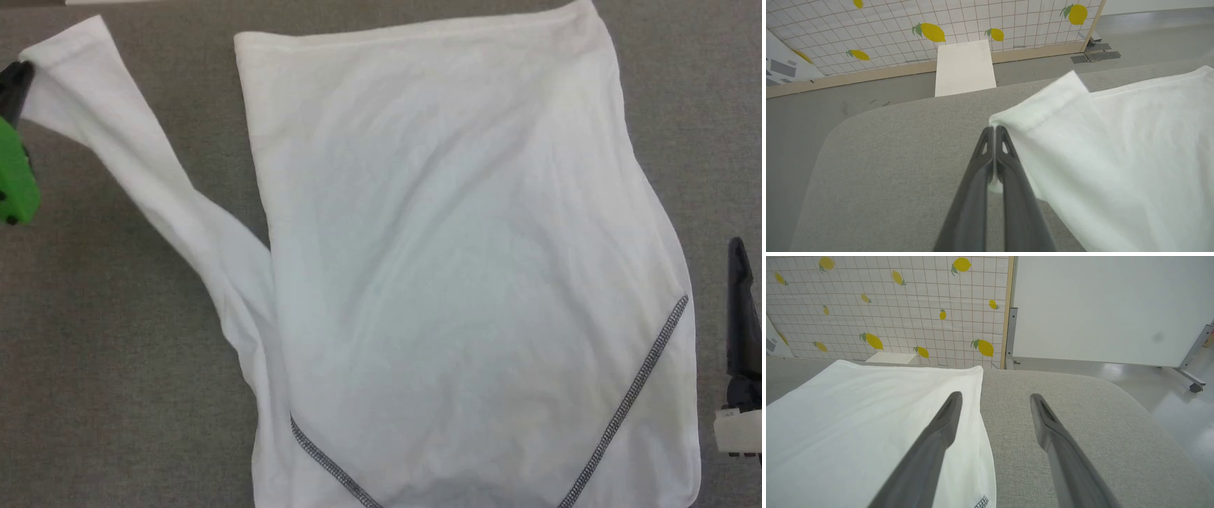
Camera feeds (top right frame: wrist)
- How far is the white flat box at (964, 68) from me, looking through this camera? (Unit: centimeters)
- Roughly 67.1 centimeters from the viewpoint.
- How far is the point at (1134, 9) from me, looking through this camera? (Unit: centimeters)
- Roughly 86.5 centimeters from the viewpoint.
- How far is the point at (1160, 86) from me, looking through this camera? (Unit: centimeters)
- Roughly 29.3 centimeters from the viewpoint.
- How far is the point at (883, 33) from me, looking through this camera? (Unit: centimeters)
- Roughly 66.8 centimeters from the viewpoint.
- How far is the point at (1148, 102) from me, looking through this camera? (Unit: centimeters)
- Roughly 27.6 centimeters from the viewpoint.
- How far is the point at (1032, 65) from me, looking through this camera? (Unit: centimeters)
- Roughly 85.7 centimeters from the viewpoint.
